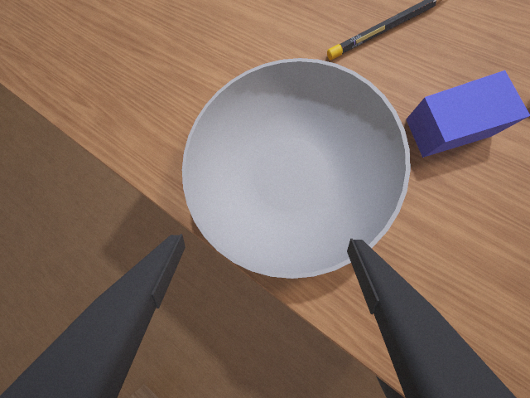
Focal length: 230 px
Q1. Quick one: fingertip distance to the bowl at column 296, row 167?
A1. roughly 135 mm

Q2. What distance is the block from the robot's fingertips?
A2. roughly 186 mm

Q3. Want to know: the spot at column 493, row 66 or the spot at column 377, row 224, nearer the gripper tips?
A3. the spot at column 377, row 224

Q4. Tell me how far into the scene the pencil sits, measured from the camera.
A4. roughly 223 mm

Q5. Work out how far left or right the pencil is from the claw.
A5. 107 mm right

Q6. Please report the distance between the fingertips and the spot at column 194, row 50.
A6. roughly 267 mm

